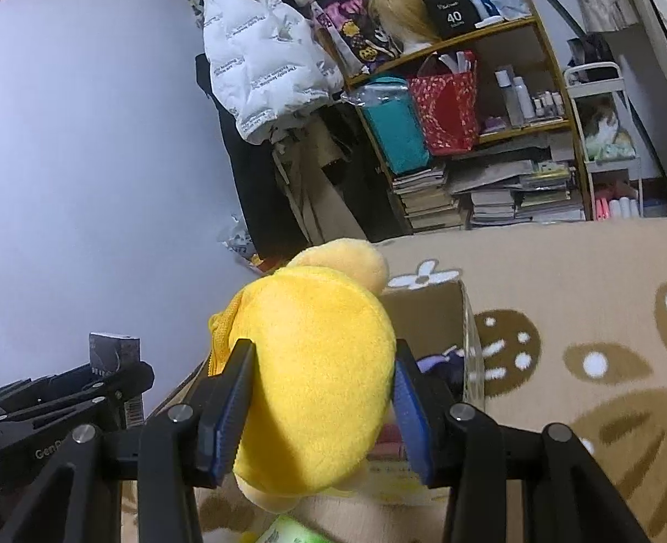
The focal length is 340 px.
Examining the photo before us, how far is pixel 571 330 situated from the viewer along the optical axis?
274 millimetres

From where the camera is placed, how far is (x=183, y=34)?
1.161 metres

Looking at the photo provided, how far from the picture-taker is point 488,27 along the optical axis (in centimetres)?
71.1

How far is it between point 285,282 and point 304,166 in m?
1.120

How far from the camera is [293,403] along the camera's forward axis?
0.100 meters

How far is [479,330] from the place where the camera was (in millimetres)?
341

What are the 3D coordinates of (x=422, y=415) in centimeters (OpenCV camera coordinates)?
(2.3, 3.6, 7.8)

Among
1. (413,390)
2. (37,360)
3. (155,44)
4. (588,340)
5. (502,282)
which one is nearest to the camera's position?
(413,390)

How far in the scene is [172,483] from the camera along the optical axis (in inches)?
2.06

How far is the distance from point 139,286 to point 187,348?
30.9cm

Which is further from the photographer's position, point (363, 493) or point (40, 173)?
point (40, 173)

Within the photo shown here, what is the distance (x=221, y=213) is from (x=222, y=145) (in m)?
0.298

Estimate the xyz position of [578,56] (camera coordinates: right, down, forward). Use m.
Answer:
(0.742, -0.627, 0.660)

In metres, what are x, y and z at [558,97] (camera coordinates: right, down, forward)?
(0.696, -0.521, 0.765)

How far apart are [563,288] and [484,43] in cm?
100.2

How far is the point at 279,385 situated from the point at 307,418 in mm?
14

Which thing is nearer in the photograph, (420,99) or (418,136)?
(420,99)

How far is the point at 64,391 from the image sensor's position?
0.164 m

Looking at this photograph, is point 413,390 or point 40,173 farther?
point 40,173

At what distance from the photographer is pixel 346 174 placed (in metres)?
1.242

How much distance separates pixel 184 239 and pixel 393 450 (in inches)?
48.21

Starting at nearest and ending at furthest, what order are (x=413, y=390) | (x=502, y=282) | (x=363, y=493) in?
(x=413, y=390), (x=363, y=493), (x=502, y=282)

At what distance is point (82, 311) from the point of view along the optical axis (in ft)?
3.065
